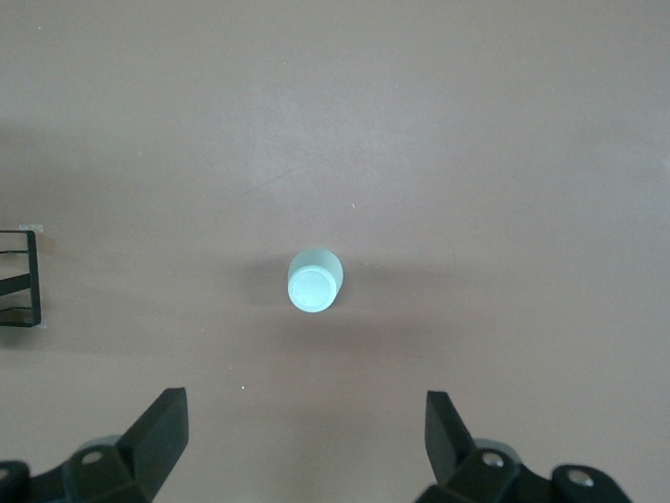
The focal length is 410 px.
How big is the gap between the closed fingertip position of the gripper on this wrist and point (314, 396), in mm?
437

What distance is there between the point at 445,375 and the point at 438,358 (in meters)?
0.028

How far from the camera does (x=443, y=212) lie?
538 mm

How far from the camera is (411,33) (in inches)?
19.89

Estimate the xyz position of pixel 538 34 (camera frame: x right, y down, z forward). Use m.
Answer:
(0.253, -0.276, 0.506)

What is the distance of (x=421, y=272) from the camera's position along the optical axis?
1.806ft

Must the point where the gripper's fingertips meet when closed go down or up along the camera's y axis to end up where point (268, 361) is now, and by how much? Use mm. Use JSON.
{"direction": "down", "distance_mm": 91}

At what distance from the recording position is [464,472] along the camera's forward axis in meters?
0.103

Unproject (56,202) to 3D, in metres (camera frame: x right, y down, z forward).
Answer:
(-0.374, -0.067, 0.533)

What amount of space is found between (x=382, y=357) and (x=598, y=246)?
331 millimetres

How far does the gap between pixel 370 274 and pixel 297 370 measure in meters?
0.170

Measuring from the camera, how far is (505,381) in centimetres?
57.4

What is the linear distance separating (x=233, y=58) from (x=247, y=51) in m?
0.019

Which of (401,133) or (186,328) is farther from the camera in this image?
(186,328)

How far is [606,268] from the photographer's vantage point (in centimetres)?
55.0

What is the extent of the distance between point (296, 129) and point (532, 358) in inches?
17.82

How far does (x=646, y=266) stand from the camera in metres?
0.550

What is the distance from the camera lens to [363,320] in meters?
0.559

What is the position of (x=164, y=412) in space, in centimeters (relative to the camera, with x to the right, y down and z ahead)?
(-5.6, 5.1, 13.0)

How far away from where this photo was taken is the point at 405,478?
595 millimetres

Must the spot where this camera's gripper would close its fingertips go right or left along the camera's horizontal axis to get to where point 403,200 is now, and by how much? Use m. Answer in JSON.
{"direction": "right", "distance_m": 0.098}

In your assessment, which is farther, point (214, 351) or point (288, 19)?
point (214, 351)

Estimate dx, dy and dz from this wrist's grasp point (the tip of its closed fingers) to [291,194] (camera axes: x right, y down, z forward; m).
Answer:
(-0.050, -0.137, 0.370)

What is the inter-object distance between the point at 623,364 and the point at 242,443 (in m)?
0.558

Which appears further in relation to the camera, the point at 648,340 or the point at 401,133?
the point at 648,340
